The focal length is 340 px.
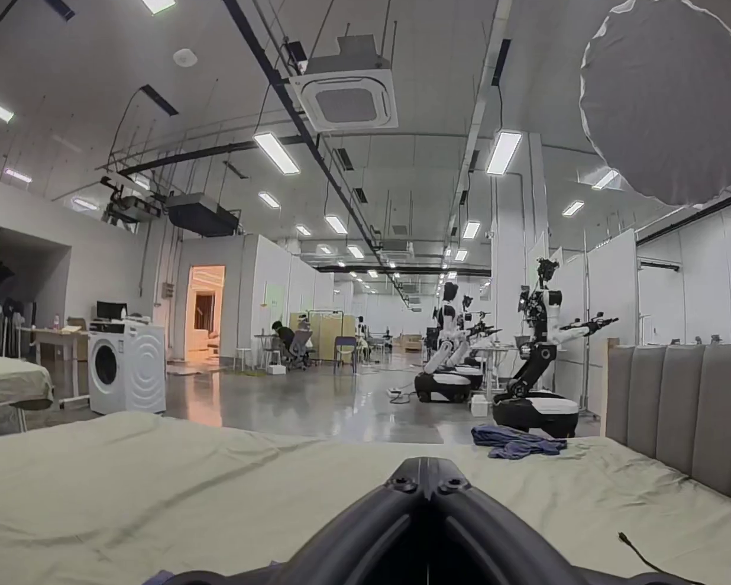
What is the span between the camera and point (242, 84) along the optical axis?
17.779 ft

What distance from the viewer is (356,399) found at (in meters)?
4.491

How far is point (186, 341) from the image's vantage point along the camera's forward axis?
748.8 centimetres

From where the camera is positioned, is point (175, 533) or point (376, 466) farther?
point (376, 466)

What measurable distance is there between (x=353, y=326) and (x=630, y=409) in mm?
6845

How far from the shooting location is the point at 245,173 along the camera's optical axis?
8.093m

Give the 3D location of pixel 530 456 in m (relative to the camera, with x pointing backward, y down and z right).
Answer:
(-0.873, 0.511, 0.500)

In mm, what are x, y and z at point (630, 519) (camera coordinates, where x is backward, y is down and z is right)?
(-403, 440, 495)

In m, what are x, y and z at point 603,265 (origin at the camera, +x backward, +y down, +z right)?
(-2.749, -0.322, 2.321)

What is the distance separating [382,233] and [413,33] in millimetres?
5635

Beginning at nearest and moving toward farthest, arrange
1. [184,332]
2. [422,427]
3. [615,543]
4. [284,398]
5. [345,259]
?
[615,543] < [422,427] < [284,398] < [184,332] < [345,259]

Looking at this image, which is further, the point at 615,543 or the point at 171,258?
the point at 171,258

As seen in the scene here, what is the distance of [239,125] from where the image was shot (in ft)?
21.688

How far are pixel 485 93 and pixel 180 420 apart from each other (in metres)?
5.180

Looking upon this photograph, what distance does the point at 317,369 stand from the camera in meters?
7.355

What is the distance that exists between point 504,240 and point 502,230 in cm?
22.5

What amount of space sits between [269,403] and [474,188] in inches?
250.52

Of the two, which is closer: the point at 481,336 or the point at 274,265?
the point at 481,336

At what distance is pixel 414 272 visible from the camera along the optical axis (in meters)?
8.188

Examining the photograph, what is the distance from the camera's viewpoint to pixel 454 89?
17.670ft

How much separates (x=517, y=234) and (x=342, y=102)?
450.7 centimetres

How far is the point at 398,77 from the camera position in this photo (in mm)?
5317

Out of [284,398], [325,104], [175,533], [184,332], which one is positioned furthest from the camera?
[184,332]
